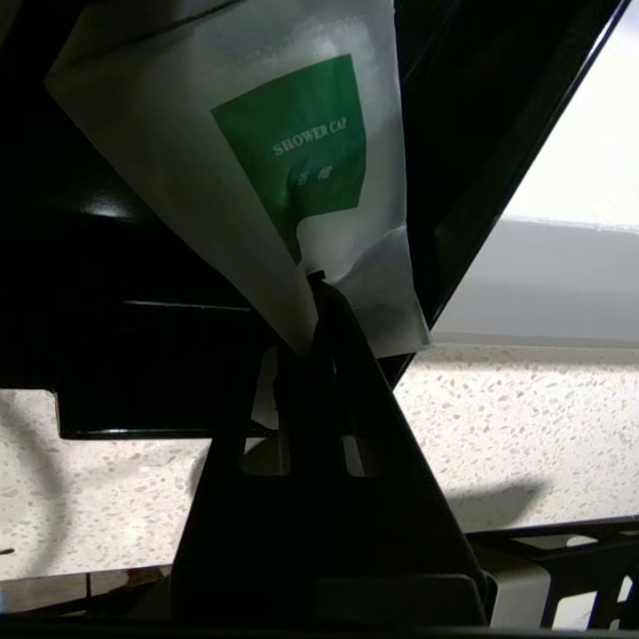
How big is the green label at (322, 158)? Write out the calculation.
Actual size ≈ 3.0 cm
Endpoints: (277, 78), (350, 208)
Size in pixels = sqrt((350 - 277)^2 + (208 - 78)^2) = 149 px
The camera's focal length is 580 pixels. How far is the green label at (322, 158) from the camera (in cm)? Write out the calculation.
Depth = focal length * actual size / size in pixels = 580 * 3.0 / 149 = 11.7 cm
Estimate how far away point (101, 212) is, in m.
0.150
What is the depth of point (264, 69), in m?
0.102
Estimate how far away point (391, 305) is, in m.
0.131
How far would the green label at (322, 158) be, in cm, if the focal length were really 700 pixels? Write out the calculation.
Depth = focal length * actual size / size in pixels = 700 * 3.0 / 149 = 14.1 cm
